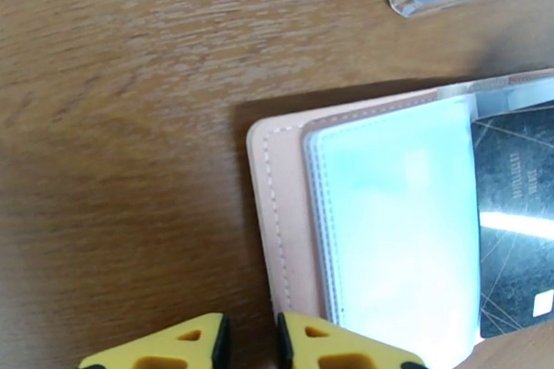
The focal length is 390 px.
Along the approach direction, how far is the small pink folding wallet at (x=275, y=207) past the fingertips? -> 12 millimeters.
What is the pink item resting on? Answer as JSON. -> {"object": "pink item", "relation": "on", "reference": "wooden surface"}
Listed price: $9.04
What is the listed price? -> $9.04
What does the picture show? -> An open pink wallet with clear plastic sleeves and a dark card lies on a wooden surface, with yellow and black gripper fingers at the bottom edge.
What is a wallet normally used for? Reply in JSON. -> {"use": "holding cards and money"}
